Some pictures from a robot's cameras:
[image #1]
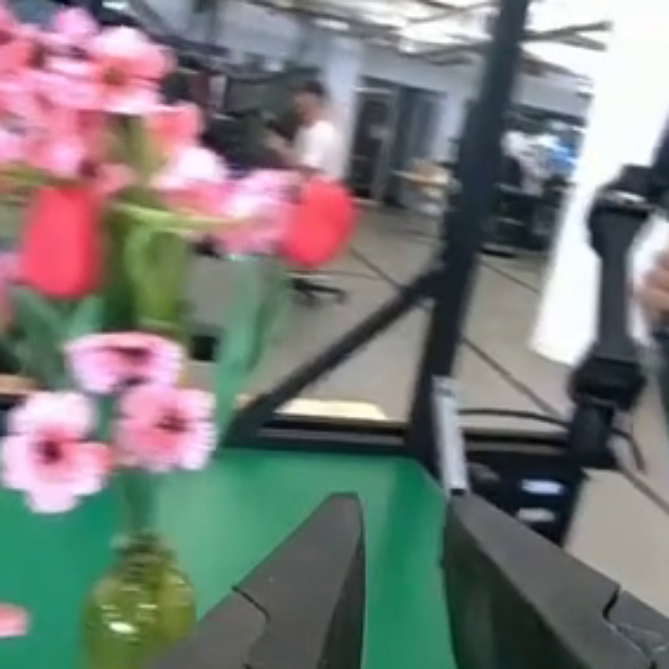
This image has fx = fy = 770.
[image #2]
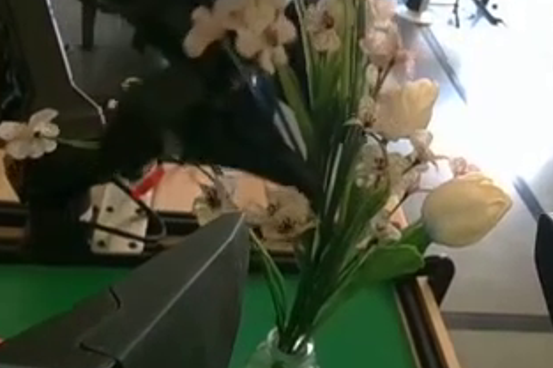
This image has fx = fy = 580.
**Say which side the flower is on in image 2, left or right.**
right

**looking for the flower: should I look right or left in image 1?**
left

